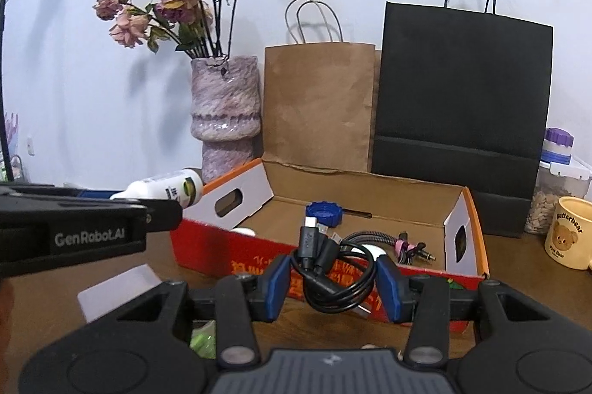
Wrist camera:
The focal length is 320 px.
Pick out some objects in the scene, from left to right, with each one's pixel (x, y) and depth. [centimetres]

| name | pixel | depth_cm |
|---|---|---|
| white plastic bottle | [185, 186] | 20.1 |
| marbled flower vase | [226, 114] | 51.3 |
| red cardboard box | [251, 215] | 46.9 |
| blue plastic object | [329, 214] | 44.9 |

